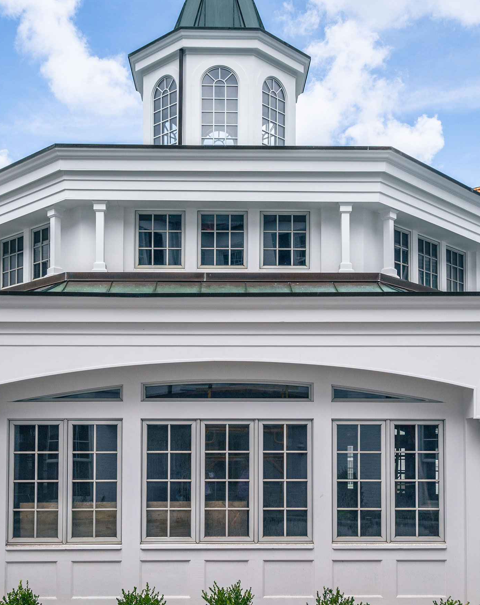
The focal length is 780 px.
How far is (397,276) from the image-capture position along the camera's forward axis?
45.4 feet

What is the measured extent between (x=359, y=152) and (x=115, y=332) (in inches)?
214

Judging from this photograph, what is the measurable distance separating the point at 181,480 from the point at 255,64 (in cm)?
835

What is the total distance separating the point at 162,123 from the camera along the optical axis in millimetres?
15395

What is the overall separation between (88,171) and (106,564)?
248 inches

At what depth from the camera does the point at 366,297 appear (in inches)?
414

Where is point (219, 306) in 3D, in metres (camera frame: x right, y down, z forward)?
(-0.28, 0.05, 10.54)

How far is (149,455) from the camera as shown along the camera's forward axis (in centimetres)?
1082

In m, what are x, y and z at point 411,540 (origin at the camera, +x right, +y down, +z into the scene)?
(2.35, 3.27, 10.86)

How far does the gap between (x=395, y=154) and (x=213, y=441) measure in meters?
5.93

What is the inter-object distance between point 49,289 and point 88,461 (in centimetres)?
284

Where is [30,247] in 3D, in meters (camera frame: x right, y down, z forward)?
(-3.85, -1.02, 14.21)

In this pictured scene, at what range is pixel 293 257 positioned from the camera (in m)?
13.4

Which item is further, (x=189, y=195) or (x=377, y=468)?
(x=189, y=195)

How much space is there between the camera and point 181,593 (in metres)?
10.6

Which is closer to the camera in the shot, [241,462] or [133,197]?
[241,462]

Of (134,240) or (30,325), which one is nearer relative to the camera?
(30,325)

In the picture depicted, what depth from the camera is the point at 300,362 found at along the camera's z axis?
10642mm

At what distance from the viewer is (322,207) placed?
13.5 meters

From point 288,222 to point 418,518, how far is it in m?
5.37

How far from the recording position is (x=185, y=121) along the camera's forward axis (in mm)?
14883
